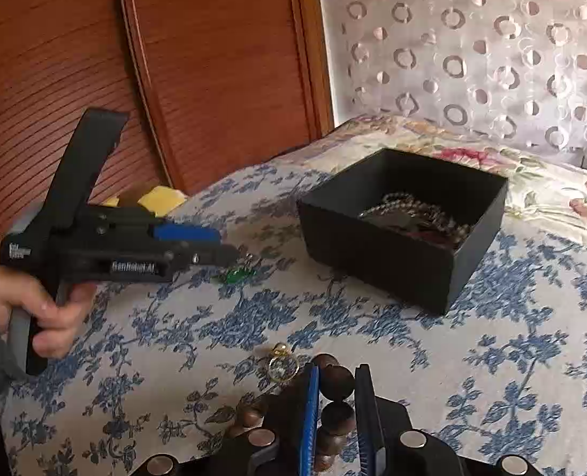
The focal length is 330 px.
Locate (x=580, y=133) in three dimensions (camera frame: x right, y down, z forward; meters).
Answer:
(1.581, -0.702, 1.288)

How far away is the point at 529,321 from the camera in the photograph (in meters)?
0.17

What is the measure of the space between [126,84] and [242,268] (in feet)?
2.66

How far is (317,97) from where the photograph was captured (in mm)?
1380

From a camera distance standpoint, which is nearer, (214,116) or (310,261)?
(310,261)

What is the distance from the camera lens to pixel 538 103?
1.40 meters

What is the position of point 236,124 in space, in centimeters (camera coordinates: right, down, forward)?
(-20.7, -40.4, 110.5)

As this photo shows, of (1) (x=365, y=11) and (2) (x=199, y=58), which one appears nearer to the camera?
(2) (x=199, y=58)

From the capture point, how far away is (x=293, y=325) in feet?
0.72

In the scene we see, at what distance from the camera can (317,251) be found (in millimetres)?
262

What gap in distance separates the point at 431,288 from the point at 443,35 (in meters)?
2.03

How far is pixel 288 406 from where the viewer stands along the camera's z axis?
8.9cm

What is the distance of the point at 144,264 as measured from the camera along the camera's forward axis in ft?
0.62

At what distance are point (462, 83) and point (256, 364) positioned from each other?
206.3 cm

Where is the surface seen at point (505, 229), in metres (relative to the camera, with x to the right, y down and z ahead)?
(0.194, -0.015, 0.261)

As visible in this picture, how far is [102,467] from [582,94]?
2.21 m

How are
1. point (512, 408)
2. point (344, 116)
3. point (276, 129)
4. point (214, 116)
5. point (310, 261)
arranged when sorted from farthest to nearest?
1. point (344, 116)
2. point (276, 129)
3. point (214, 116)
4. point (310, 261)
5. point (512, 408)

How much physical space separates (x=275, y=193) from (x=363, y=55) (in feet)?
6.68

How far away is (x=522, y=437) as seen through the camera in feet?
0.38

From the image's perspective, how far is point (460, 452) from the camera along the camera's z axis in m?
0.12

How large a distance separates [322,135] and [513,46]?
1250mm

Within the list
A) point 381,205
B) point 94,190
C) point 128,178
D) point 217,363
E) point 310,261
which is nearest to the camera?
point 217,363

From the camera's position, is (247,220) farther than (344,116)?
No
